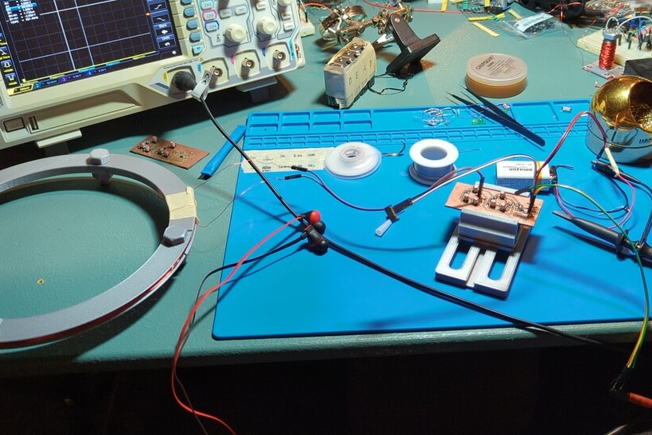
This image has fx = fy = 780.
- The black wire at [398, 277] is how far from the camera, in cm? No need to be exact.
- 63 centimetres
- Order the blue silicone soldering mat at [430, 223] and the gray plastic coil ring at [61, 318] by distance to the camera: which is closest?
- the gray plastic coil ring
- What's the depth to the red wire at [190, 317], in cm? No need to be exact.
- 61 centimetres
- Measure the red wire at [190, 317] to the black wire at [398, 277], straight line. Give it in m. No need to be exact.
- 0.17 metres
